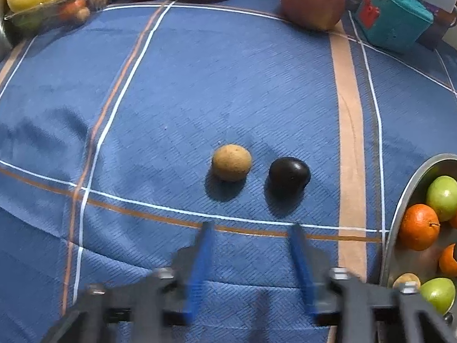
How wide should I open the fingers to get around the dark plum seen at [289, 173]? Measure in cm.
3 cm
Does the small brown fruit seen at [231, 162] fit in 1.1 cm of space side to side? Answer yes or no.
no
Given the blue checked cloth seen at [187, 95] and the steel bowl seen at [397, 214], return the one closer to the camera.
the steel bowl
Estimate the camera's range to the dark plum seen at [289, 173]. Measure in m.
0.15 m
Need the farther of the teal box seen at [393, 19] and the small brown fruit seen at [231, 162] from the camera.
the teal box
